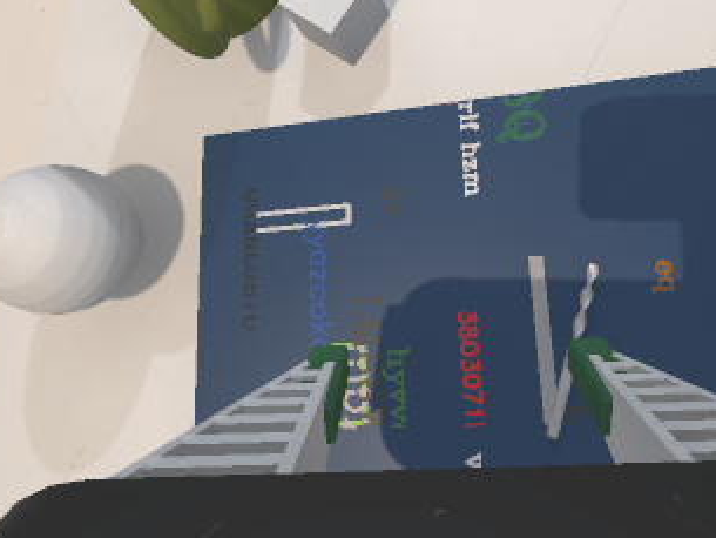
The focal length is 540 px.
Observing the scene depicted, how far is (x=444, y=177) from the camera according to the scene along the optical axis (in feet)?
0.618

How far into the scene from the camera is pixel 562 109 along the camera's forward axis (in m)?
0.177

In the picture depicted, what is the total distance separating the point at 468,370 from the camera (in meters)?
0.180

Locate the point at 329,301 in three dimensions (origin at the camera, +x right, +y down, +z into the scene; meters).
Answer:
(-0.007, 0.010, 0.198)

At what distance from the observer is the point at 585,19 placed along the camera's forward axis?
196mm

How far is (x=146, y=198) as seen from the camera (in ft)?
0.830

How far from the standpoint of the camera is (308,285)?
0.661ft

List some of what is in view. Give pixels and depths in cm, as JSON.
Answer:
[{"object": "block", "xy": [336, 5], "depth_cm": 20.1}, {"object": "ball", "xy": [55, 240], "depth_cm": 20.1}, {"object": "book", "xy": [505, 226], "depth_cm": 18.0}]

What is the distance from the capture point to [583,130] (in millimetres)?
174

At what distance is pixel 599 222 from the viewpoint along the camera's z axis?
170mm
